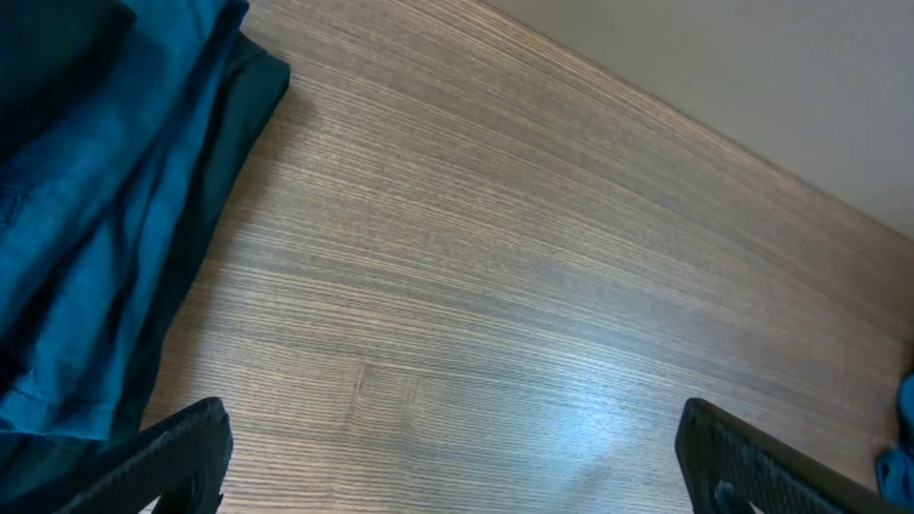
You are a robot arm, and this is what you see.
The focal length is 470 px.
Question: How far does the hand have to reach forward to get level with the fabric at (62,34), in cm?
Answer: about 10.7 centimeters

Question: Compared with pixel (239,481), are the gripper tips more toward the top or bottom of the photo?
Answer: top

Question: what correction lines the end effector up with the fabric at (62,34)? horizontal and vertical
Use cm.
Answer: left 13.7 centimeters and up 7.2 centimeters

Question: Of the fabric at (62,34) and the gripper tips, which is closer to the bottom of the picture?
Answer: the gripper tips

